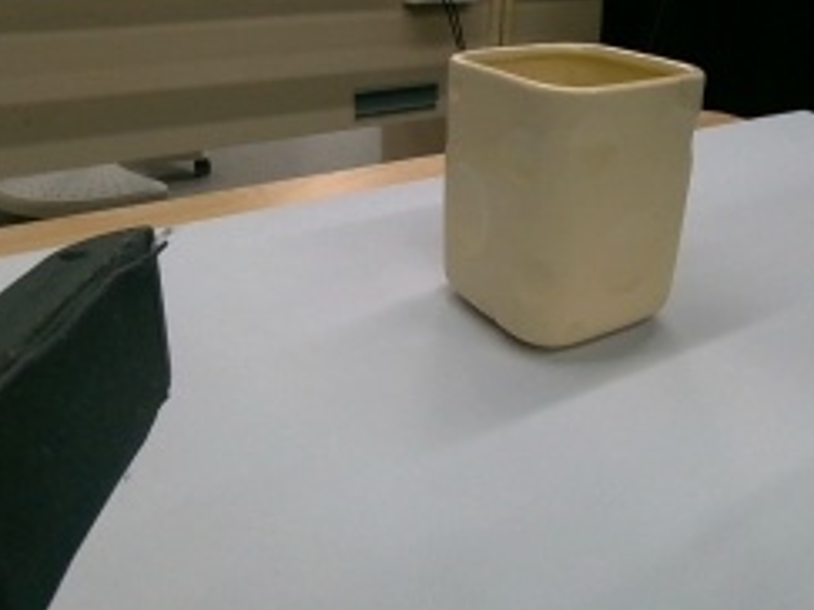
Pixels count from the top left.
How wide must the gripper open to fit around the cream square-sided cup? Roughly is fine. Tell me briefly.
That'd be about 10 cm.
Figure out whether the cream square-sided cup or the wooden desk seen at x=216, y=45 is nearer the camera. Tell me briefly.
The cream square-sided cup.
